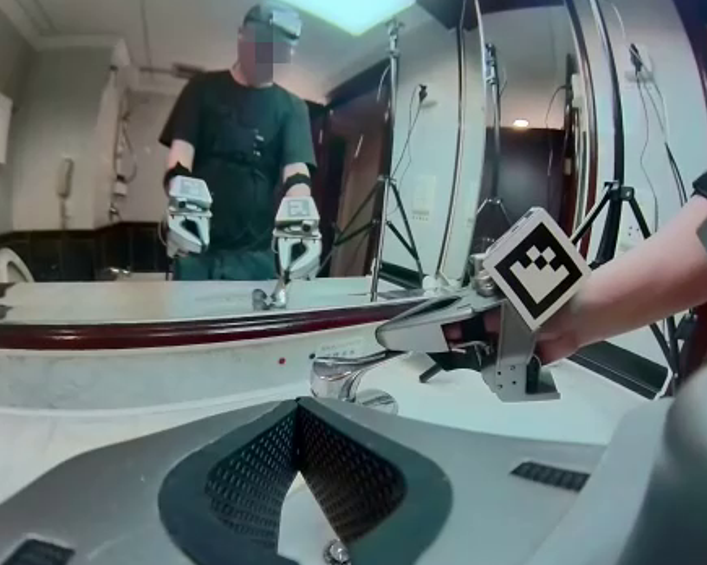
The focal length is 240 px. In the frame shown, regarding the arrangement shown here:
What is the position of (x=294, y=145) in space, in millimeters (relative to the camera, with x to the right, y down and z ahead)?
(-188, -485, 767)

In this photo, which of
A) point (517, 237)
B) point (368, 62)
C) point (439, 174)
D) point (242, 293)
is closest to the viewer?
point (517, 237)

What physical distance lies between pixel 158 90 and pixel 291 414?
2.477 m

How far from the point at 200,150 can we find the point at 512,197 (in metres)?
1.061

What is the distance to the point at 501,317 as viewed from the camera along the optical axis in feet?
0.615

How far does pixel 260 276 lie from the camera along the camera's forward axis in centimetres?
88.9

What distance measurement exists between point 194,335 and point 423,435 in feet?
0.914

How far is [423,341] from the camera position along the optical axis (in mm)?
230

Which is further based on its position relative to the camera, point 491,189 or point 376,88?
point 376,88

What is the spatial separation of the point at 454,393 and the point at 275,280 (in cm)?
73.6

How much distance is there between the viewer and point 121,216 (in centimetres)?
136.5

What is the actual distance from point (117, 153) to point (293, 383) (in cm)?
221.5

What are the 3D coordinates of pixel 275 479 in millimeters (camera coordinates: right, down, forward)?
(-27, 79, 79)

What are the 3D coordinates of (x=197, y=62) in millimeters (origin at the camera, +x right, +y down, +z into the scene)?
(-1070, -1692, 1189)

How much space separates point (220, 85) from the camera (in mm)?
588

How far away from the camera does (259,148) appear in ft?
2.373

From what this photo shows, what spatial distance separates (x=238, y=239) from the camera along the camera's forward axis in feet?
2.590

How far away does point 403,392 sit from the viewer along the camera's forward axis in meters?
0.424

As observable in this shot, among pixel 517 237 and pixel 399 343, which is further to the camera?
pixel 399 343

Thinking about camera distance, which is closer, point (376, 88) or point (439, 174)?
point (439, 174)

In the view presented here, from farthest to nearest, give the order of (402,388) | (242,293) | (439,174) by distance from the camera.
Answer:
(439,174)
(242,293)
(402,388)

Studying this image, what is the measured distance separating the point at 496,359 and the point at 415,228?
0.933 meters

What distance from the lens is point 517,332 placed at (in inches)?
7.13
